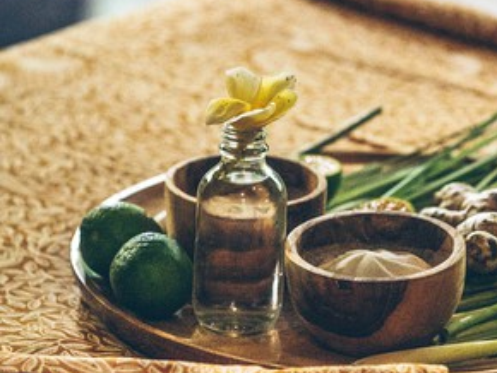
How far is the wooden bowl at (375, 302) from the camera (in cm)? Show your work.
Endpoints: (286, 282), (464, 282)
Physical size ≈ 9.6 cm
Apparent size = 464 - 286 = 178 px
Focal length ≈ 2190 px
Distance = focal length · physical size / apparent size = 2190 · 9.6 / 178 = 118.1 cm
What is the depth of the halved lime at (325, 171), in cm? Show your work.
Endpoints: (302, 155), (332, 198)
Physical size ≈ 3.3 cm
Apparent size = √((332 - 302)² + (198 - 155)²) = 52 px
Distance = focal length · physical size / apparent size = 2190 · 3.3 / 52 = 139.0 cm
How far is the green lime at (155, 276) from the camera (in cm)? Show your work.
Endpoints: (150, 232), (150, 321)
Physical size ≈ 5.0 cm
Apparent size = 321 - 232 = 89 px
Distance = focal length · physical size / apparent size = 2190 · 5.0 / 89 = 123.0 cm
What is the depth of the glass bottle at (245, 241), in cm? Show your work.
Endpoints: (248, 128), (236, 336)
Physical size ≈ 11.6 cm
Apparent size = √((248 - 236)² + (336 - 128)²) = 208 px
Distance = focal length · physical size / apparent size = 2190 · 11.6 / 208 = 122.1 cm
